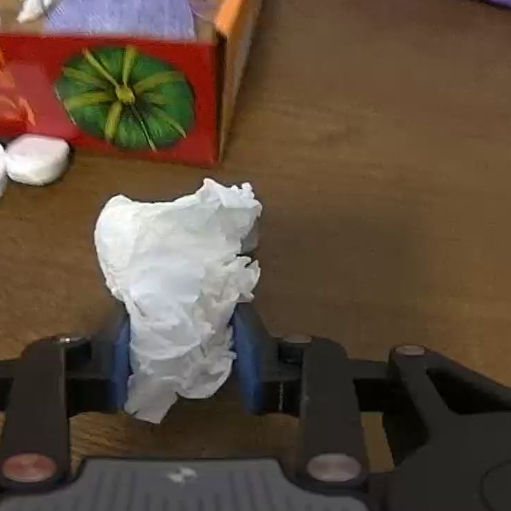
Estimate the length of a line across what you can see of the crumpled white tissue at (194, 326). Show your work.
Physical size ≈ 5.3 cm
Opposite edges: (173, 199), (207, 397)
Size in pixels = √((207 − 173)² + (397 − 199)²) = 201 px
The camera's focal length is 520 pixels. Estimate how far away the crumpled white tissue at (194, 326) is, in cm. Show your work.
Distance from the camera = focal length × physical size ÷ size in pixels = 520 × 5.3 ÷ 201 = 13.7 cm
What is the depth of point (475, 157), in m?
0.22
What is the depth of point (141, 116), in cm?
20.7
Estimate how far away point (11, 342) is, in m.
0.18
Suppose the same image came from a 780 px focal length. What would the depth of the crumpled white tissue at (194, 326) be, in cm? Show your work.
Distance from the camera = focal length × physical size ÷ size in pixels = 780 × 5.3 ÷ 201 = 20.6 cm
